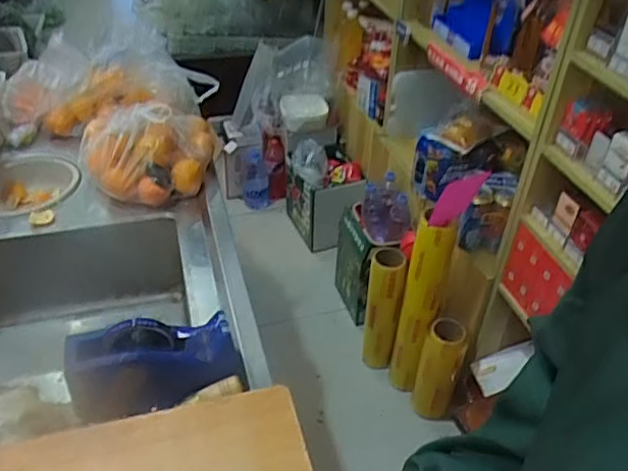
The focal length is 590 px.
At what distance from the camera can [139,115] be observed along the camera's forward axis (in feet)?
3.39

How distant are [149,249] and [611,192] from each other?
0.82m

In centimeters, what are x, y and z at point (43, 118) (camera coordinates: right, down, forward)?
(-53.4, -23.1, 118.0)

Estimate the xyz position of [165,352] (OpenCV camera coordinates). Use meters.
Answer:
(-0.177, 0.140, 0.708)

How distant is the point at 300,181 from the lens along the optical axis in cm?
191.6

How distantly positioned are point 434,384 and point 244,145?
40.04 inches

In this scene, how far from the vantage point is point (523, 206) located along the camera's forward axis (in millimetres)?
1243

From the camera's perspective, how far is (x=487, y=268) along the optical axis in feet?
4.54

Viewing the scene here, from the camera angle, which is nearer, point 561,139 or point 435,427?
point 561,139

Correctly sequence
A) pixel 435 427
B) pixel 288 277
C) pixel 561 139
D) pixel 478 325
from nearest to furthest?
pixel 561 139 → pixel 478 325 → pixel 435 427 → pixel 288 277

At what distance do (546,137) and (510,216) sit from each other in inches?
7.73

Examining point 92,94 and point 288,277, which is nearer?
point 92,94

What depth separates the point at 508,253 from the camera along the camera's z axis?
4.368 feet

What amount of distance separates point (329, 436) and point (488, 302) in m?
0.56

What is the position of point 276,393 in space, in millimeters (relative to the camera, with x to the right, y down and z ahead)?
(-39, 168, 626)

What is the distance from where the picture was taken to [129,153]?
101.4cm

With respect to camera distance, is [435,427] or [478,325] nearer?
[478,325]

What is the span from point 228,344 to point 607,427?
1.840 feet

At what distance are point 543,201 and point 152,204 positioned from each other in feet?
2.50

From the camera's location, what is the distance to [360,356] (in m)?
1.75

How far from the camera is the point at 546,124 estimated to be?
122.4 centimetres

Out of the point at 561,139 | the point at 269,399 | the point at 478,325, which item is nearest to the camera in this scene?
the point at 269,399

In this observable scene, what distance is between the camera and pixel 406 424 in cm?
162.2
